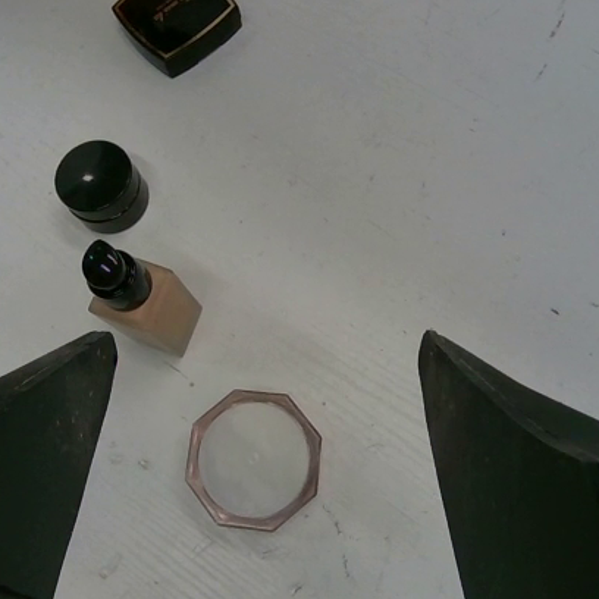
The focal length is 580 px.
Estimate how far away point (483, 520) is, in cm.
10.3
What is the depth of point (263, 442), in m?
0.277
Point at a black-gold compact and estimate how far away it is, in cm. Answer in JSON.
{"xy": [179, 15], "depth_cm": 36.8}
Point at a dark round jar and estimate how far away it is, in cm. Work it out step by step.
Position in the image: (99, 181)
Endpoints: (69, 152), (137, 221)
Apparent span = √((137 - 69)² + (221 - 152)²) = 97 px
Real span ≈ 5.4 cm
Distance from the camera = focal length · real span / apparent span = 580 · 5.4 / 97 = 32.3 cm
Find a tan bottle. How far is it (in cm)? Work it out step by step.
Position in the image: (140, 297)
Endpoints: (123, 329), (151, 264)
Apparent span = √((151 - 123)² + (329 - 264)²) = 71 px
Real span ≈ 3.2 cm
Distance from the camera = focal length · real span / apparent span = 580 · 3.2 / 71 = 26.1 cm
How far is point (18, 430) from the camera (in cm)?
9.9
